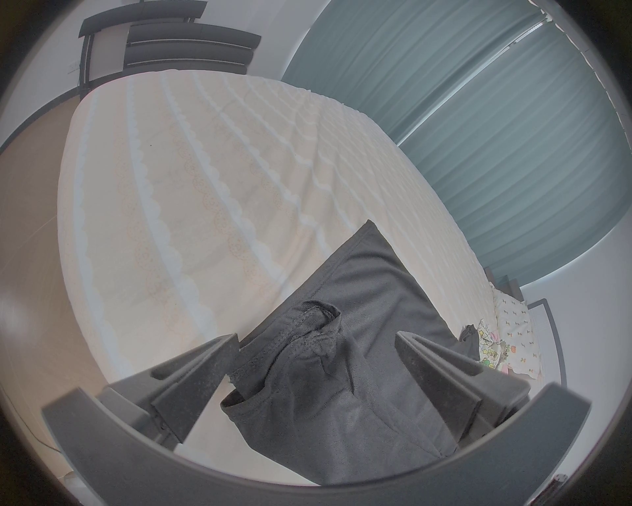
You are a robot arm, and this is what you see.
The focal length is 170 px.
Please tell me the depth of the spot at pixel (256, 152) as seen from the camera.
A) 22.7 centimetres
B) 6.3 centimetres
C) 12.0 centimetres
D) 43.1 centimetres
A)

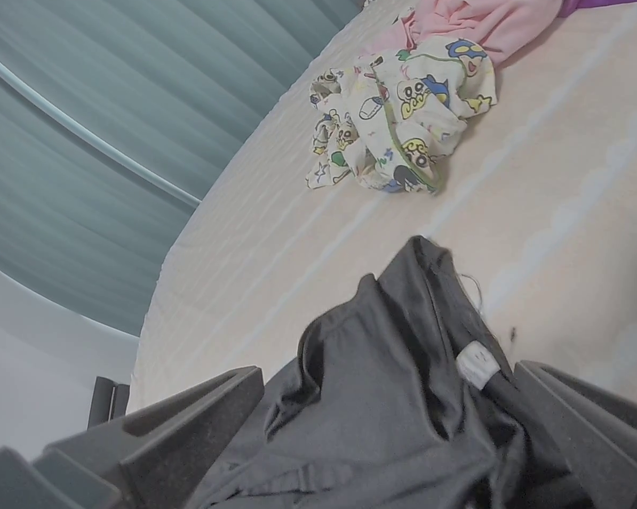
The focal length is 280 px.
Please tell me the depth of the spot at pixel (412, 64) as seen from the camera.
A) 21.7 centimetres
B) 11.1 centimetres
A)

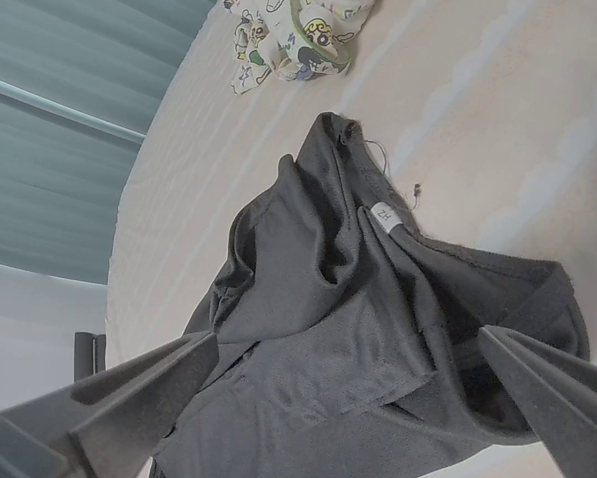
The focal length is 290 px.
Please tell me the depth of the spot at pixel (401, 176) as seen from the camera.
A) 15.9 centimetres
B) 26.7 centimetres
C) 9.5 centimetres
A)

